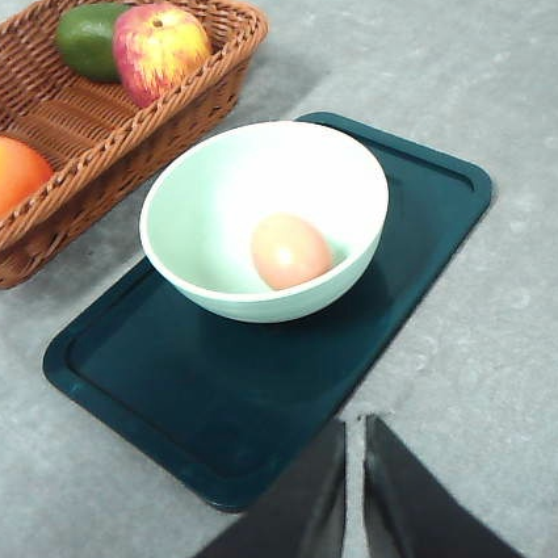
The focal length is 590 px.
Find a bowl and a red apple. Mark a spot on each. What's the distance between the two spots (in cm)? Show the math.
Bowl: at (247, 173), depth ≈ 36.6 cm
Red apple: at (160, 42), depth ≈ 39.8 cm
Offset across the image ≈ 11.3 cm
Depth offset = 39.8 − 36.6 = 3.2 cm
Total distance = √(offset across the image² + depth offset²) = √(11.3² + 3.2²) = 11.7 cm
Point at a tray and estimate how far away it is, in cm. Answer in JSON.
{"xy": [218, 397], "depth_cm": 31.8}
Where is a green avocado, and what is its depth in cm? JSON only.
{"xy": [87, 25], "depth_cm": 44.6}
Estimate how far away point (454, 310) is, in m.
0.345
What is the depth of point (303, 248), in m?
0.328
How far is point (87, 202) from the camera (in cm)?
38.4
